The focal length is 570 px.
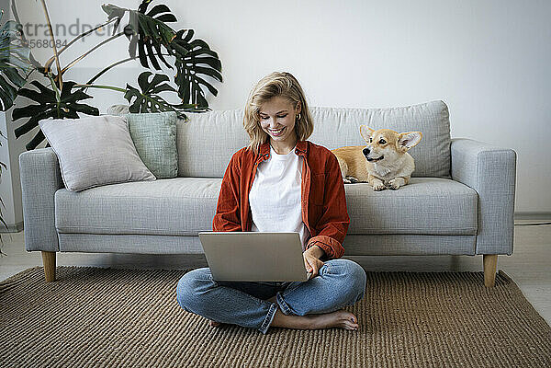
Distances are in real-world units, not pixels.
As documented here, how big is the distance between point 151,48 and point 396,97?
1588 mm

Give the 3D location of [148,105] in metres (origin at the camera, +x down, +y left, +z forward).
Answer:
(-0.46, 0.75, 3.38)

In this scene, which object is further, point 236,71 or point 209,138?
point 236,71

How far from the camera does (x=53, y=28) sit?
3.87m

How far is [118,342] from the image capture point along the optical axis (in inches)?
74.0

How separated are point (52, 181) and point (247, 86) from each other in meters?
1.65

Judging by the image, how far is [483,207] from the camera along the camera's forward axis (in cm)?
238

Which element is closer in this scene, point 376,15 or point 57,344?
point 57,344

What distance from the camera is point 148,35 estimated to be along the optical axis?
3281 mm

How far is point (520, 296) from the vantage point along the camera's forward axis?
88.9 inches

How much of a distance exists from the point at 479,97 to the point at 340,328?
2.33 metres

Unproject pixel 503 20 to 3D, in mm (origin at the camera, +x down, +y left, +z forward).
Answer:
(-1030, -1441, 3627)

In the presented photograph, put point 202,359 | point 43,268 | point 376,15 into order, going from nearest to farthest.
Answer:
point 202,359 < point 43,268 < point 376,15

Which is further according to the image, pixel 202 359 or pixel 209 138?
pixel 209 138

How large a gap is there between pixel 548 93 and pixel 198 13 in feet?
7.63

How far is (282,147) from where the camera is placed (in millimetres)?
2066

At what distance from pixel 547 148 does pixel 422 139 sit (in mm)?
1398

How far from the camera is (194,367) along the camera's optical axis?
169 cm

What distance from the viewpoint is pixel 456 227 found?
236cm

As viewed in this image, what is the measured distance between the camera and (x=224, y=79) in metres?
3.82

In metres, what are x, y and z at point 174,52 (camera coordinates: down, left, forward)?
(-0.84, 0.65, 3.69)

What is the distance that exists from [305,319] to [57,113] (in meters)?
1.89

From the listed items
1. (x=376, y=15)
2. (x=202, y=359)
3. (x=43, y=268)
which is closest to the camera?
(x=202, y=359)
